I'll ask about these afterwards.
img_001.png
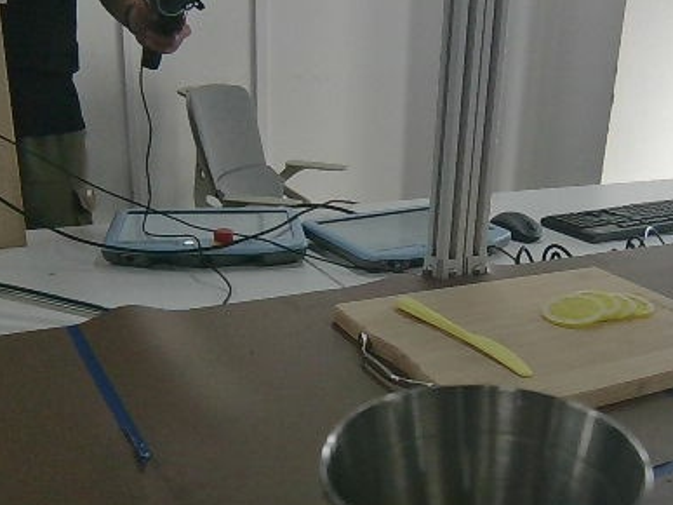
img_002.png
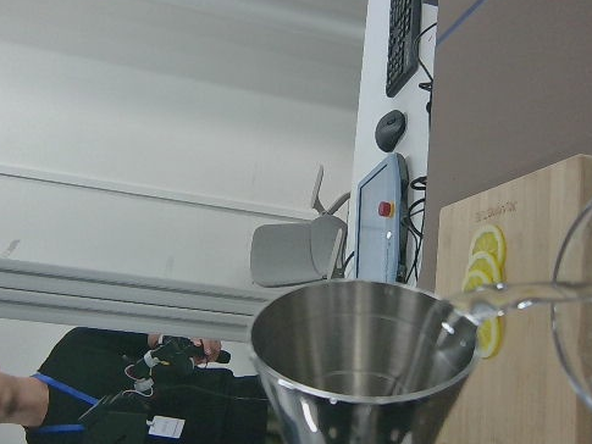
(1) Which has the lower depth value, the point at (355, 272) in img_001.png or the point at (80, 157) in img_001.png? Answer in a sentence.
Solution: Of the point at (355, 272) in img_001.png and the point at (80, 157) in img_001.png, the shallower in depth is the point at (355, 272) in img_001.png.
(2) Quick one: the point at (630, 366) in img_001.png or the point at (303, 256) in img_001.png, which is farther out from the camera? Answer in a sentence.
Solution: Of the point at (303, 256) in img_001.png and the point at (630, 366) in img_001.png, the more remote from the camera is the point at (303, 256) in img_001.png.
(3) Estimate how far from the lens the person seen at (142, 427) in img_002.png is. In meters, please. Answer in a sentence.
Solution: The depth of the person seen at (142, 427) in img_002.png is 1.187 metres.
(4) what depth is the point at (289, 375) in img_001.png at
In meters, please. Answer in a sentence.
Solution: Measured from the camera, the point at (289, 375) in img_001.png is 0.623 metres away.
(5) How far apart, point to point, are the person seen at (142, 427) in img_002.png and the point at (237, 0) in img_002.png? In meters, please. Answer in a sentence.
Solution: The distance separating the person seen at (142, 427) in img_002.png and the point at (237, 0) in img_002.png is roughly 1.836 metres.
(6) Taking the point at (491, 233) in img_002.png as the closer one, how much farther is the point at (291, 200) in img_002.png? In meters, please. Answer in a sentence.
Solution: The distance from the camera to the point at (291, 200) in img_002.png minus the distance to the point at (491, 233) in img_002.png comes out to 2.168 metres.
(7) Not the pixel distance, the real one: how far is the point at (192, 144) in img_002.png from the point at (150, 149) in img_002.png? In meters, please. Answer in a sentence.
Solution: The actual distance between the point at (192, 144) in img_002.png and the point at (150, 149) in img_002.png is close to 0.187 metres.
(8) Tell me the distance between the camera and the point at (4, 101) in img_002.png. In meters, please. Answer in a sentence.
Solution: The depth at the point at (4, 101) in img_002.png is 2.508 metres.
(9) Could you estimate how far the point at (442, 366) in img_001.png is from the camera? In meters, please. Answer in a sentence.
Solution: The range from the camera to the point at (442, 366) in img_001.png is 0.606 metres.
